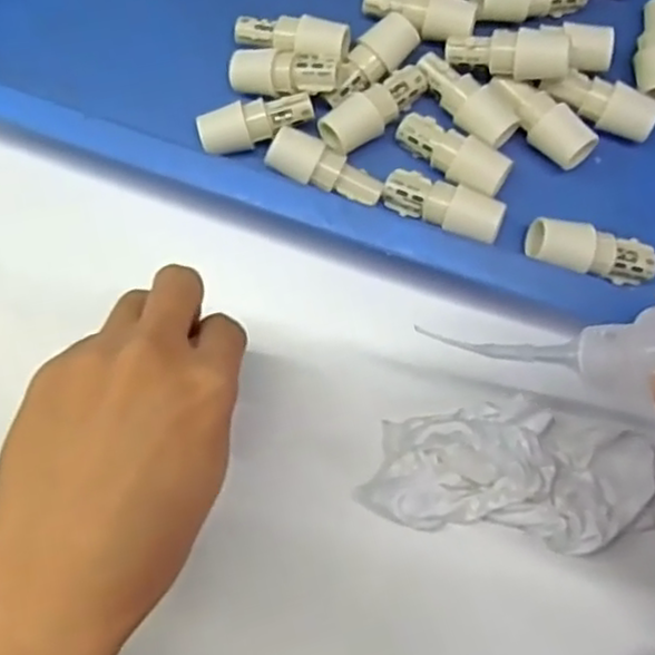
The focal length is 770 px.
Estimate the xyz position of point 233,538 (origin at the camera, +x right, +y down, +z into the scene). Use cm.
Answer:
(-4.1, 8.9, 34.7)

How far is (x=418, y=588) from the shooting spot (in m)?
0.344

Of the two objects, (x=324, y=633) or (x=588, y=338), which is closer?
(x=588, y=338)

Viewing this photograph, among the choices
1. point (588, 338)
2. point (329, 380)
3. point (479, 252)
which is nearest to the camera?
point (588, 338)

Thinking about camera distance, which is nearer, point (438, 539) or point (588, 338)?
point (588, 338)

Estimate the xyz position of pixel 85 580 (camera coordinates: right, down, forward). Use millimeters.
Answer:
(-67, 68, 219)

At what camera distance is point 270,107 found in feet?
1.119

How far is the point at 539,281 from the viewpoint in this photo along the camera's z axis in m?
0.323

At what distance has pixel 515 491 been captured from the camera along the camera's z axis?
12.98 inches

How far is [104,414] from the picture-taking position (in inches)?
9.23

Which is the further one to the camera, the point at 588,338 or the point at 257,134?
the point at 257,134

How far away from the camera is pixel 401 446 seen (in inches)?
13.48

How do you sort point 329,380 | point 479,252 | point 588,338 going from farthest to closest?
point 329,380, point 479,252, point 588,338

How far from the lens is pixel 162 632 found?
0.336 metres

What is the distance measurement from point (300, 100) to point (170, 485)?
187 millimetres

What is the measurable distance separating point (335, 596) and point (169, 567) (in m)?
0.117

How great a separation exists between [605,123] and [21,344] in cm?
29.5

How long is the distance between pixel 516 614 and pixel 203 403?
0.592 ft

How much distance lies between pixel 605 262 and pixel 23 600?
256 mm

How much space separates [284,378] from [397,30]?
16.9cm

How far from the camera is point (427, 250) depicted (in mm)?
316

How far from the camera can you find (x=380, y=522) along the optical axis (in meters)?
0.347

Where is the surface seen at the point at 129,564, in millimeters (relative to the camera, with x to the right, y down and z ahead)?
(-57, 66, 229)
